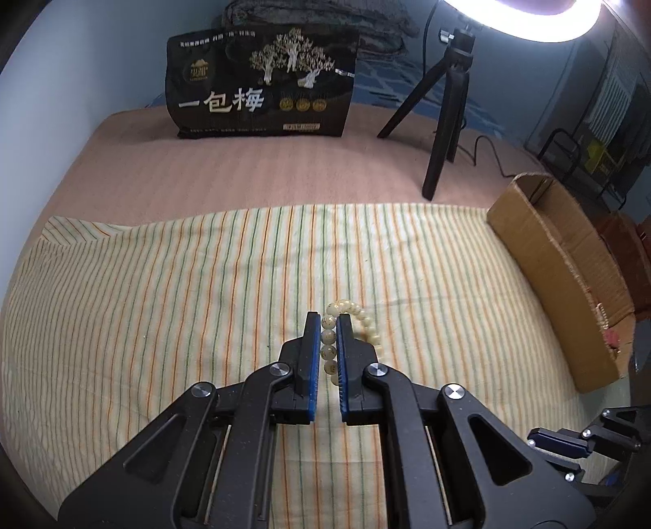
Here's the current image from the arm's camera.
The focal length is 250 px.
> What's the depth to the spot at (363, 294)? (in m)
The estimated depth of the spot at (363, 294) from the camera is 0.181 metres.
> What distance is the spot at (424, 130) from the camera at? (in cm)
In this image, the depth of the spot at (424, 130) is roughly 36.6 centimetres.
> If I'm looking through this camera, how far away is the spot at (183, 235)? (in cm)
The range from the camera to the spot at (183, 235) is 18.7 centimetres.
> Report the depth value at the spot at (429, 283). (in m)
The distance from the camera to the spot at (429, 283) is 0.193 metres.
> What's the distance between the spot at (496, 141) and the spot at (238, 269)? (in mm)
A string stretched from the spot at (496, 141) to the spot at (238, 269) would measure 577 millimetres.
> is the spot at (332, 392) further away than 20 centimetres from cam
no
